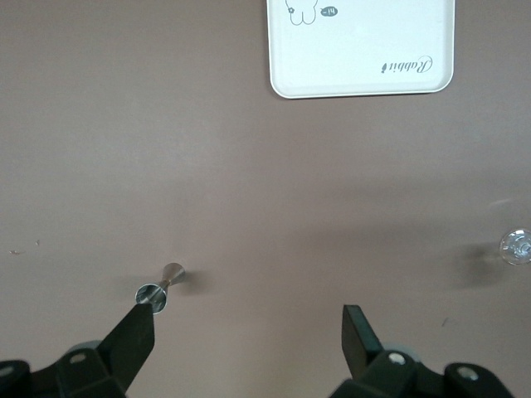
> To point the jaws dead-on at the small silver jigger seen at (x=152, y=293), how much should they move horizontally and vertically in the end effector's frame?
Left: 16.7 centimetres, down: 10.5 centimetres.
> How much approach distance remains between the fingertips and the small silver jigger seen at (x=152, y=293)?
31.5 centimetres.
